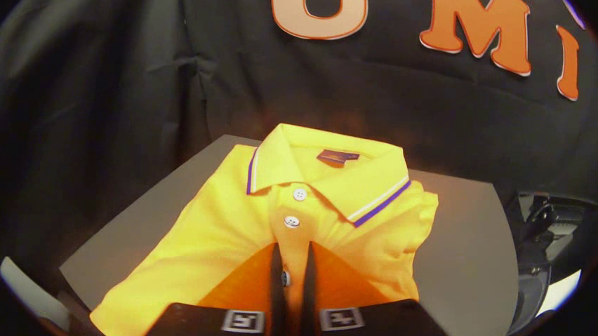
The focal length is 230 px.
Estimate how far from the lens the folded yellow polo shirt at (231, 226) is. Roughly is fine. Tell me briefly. 17 cm, roughly.
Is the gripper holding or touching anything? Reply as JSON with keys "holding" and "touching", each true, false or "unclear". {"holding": false, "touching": "unclear"}
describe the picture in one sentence A yellow polo shirt with purple and white collar stripes lies on a grey table below the gripper fingers, with a black cloth and orange letters behind it.
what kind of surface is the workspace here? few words flat grey tabletop
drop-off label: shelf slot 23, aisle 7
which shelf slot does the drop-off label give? slot 23
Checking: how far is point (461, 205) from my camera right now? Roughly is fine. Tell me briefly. I'd say 21 cm.
